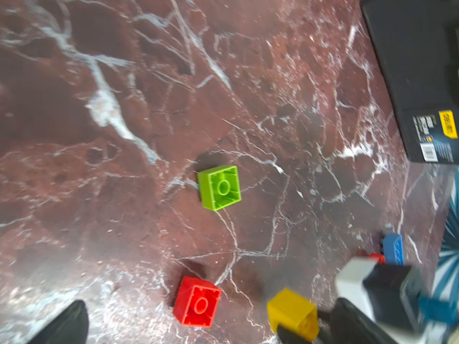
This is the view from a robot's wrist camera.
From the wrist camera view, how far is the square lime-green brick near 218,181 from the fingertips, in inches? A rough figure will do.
Something like 5 inches.
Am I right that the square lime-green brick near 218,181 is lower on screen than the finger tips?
No.
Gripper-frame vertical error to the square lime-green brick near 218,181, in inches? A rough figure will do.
Move 1 inch down.
